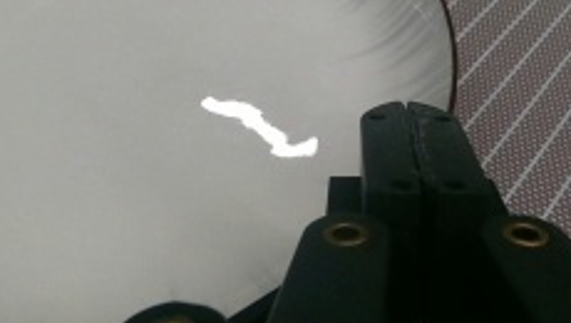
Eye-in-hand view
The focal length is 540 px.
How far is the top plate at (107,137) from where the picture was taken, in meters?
Roughly 0.169 m
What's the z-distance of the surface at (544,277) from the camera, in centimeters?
Roughly 6.1 cm
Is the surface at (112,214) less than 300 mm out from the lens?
Yes
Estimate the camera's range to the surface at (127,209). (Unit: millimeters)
Roughly 152 mm
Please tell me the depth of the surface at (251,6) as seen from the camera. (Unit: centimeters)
Roughly 18.8 cm
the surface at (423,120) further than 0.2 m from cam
No
